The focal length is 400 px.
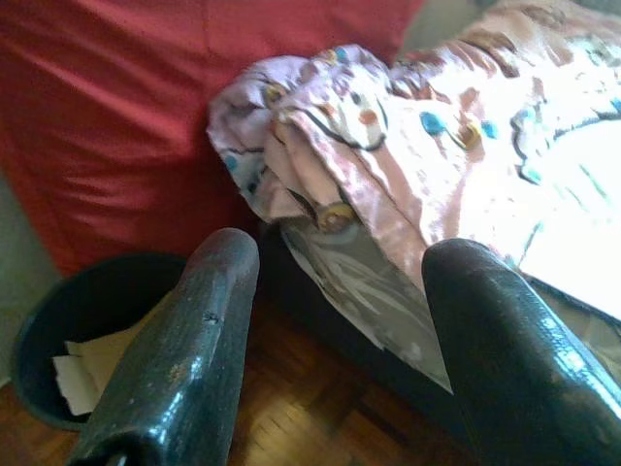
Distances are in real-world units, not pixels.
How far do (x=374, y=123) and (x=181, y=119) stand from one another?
0.316 m

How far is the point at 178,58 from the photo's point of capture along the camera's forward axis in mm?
568

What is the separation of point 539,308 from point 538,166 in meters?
0.707

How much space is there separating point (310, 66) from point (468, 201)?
1.315ft

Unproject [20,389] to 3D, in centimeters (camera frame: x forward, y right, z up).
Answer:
(53.5, -39.1, -21.8)

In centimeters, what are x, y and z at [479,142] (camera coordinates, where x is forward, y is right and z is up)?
(64.5, 28.2, 14.5)

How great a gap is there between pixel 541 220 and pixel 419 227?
7.46 inches

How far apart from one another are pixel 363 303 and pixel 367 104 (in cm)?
33.1

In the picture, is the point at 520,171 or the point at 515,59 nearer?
the point at 520,171

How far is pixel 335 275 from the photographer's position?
685 mm

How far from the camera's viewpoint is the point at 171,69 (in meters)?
0.572

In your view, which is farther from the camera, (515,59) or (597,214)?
(515,59)

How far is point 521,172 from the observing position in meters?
0.651

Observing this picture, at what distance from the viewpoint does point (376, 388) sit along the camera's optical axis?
0.849m

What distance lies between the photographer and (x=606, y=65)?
3.312ft

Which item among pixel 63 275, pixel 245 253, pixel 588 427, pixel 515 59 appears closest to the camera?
pixel 588 427

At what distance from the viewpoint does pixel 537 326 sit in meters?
0.062

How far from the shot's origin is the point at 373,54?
3.178 feet

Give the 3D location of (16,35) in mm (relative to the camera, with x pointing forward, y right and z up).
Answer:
(420, -311, 207)

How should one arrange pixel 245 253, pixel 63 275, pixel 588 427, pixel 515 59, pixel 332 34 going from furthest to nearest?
pixel 515 59 → pixel 332 34 → pixel 63 275 → pixel 245 253 → pixel 588 427

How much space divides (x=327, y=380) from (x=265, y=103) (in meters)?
0.588

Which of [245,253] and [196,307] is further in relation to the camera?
[245,253]

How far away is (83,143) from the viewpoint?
554 mm
